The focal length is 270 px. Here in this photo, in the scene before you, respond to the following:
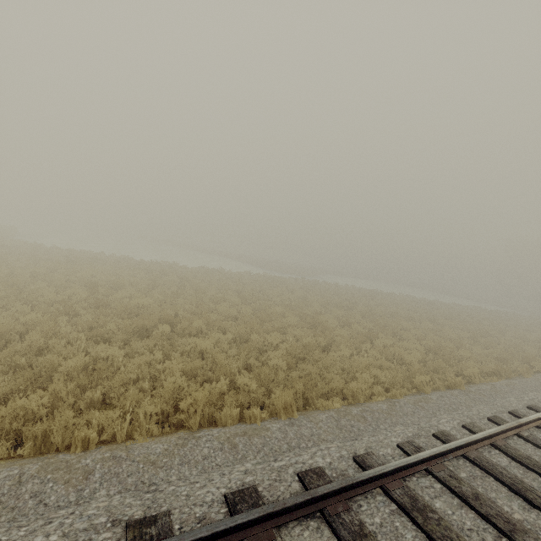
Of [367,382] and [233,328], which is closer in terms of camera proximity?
[367,382]

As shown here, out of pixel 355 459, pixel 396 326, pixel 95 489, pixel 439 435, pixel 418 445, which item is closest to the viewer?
pixel 95 489

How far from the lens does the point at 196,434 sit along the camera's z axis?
463 centimetres

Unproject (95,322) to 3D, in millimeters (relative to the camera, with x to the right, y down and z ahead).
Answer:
(-5654, 1676, 8719)

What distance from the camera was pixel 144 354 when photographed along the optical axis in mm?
7047

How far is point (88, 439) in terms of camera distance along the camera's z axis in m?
4.16

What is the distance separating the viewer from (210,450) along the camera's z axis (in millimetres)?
4242

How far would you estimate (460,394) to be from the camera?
7898 millimetres

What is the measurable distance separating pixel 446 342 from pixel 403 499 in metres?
11.8

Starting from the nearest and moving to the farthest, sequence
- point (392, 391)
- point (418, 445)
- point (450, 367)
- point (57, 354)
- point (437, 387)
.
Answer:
point (418, 445) → point (57, 354) → point (392, 391) → point (437, 387) → point (450, 367)

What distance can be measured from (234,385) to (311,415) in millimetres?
2097

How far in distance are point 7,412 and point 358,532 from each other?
5368 mm

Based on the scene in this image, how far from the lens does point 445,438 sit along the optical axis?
527 cm

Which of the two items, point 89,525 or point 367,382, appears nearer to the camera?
point 89,525

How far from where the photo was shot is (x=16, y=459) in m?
3.89

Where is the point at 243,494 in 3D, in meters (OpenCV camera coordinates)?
(-0.33, 2.79, 3.38)

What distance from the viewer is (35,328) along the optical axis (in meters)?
8.01

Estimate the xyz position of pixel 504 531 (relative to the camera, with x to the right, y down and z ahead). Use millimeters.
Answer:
(3017, 3367, 3492)

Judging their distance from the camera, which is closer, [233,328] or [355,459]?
[355,459]

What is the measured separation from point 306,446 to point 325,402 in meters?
1.64
